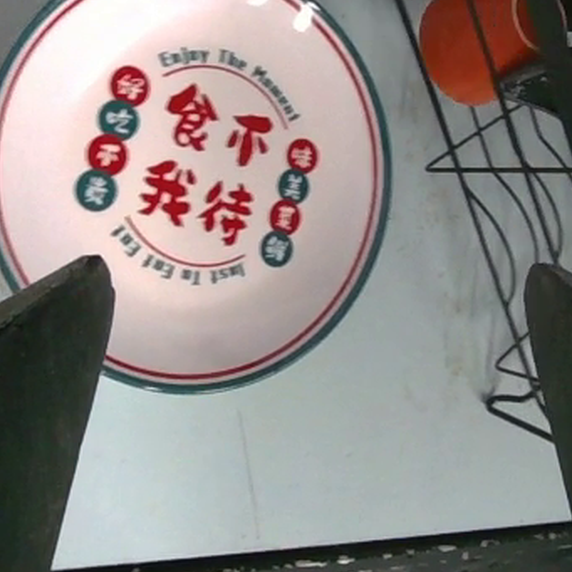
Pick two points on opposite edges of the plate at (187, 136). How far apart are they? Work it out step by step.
Actual span ≈ 19.6 cm
Edge pixels: (31, 26), (346, 308)
Span in the image = √((346 − 31)² + (308 − 26)²) = 423 px
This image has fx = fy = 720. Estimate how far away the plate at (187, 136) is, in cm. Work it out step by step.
Distance = focal length × actual span ÷ span in the image = 720 × 19.6 ÷ 423 = 33.4 cm
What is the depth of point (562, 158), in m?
0.500
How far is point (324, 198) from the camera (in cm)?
37.8
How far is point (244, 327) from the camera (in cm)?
34.9
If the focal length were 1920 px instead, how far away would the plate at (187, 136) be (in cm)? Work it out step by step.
Distance = focal length × actual span ÷ span in the image = 1920 × 19.6 ÷ 423 = 89.0 cm
